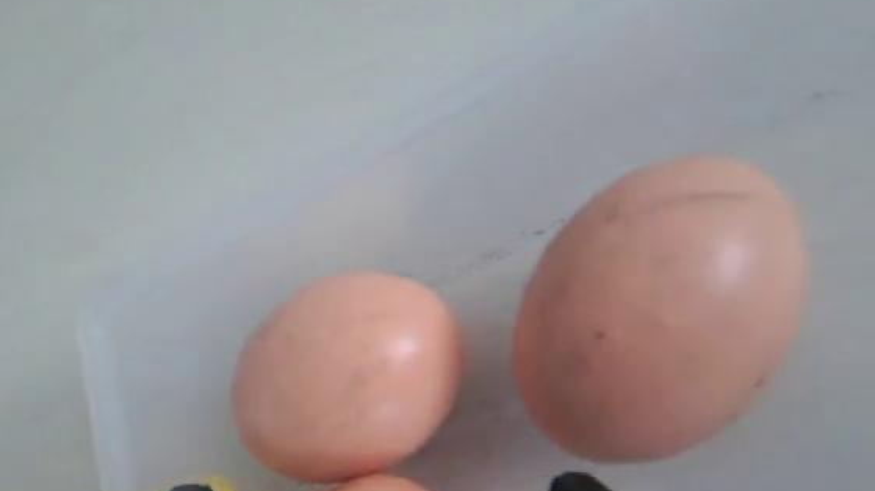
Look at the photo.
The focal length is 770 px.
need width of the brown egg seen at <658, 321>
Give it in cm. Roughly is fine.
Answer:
5 cm
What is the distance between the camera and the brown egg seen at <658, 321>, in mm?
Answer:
118 mm
